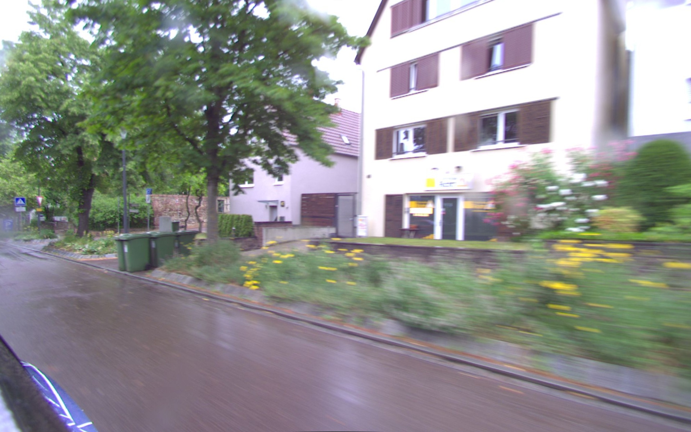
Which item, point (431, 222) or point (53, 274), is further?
point (431, 222)

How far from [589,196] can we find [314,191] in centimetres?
1518

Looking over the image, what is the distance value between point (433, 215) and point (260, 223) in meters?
9.21

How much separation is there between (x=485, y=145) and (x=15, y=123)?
21.7 m

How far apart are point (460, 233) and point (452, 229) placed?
1.63ft

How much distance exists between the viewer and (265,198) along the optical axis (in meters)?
22.5

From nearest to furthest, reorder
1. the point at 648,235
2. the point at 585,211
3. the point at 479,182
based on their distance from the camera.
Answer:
the point at 648,235, the point at 585,211, the point at 479,182

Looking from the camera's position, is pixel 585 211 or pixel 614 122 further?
pixel 614 122

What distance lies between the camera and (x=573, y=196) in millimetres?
8461

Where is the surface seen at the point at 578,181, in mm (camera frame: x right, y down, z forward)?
(5502, -734, 8298)

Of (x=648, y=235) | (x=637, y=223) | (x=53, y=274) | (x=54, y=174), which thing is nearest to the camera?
(x=648, y=235)

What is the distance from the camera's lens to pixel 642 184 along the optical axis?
7530mm

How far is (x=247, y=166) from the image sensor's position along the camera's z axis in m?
11.3

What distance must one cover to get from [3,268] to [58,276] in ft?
12.5

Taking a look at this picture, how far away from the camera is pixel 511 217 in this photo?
1058cm

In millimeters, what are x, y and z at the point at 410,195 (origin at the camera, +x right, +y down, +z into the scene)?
(2996, -809, 15339)

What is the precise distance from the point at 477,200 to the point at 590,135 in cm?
396

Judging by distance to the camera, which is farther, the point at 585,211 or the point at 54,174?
the point at 54,174

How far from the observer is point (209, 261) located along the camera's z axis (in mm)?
8960

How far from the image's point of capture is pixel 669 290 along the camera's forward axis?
3.57 meters

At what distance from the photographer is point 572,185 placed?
27.4 ft

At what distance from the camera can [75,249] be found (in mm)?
16097

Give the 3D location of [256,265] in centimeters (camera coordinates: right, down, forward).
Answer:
(-187, 110, 800)
